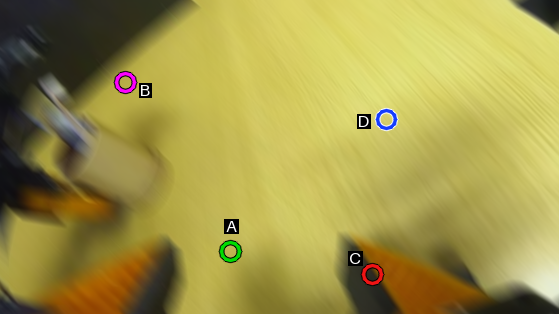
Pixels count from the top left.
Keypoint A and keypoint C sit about 17.2 centimetres from each other.
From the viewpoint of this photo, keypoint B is 59.3 centimetres away.
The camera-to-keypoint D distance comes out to 24.8 centimetres.
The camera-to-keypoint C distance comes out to 12.2 centimetres.
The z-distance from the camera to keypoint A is 27.0 centimetres.
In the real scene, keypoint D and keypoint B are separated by 54.3 centimetres, point to point.
